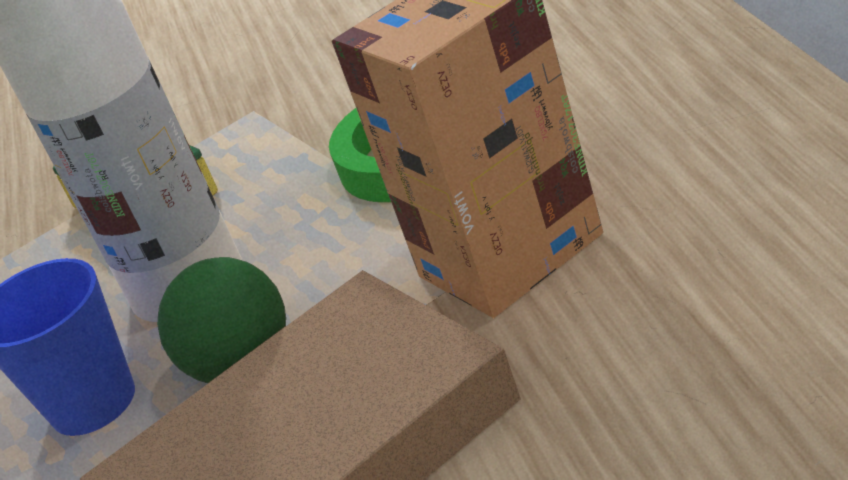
Operator: quick q: the ball at pixel (217, 315) under 160 cm from the cam?
A. No B. Yes
Robot: B
Operator: I'm trying to figure out if the box at pixel (473, 142) or the surface at (387, 211) is closer to the camera. Which?
A. the surface at (387, 211) B. the box at pixel (473, 142)
Robot: B
Operator: how far apart the ball at pixel (217, 315) and the box at pixel (473, 142)
A. 30.9 cm B. 16.4 cm C. 58.3 cm D. 8.7 cm
Robot: B
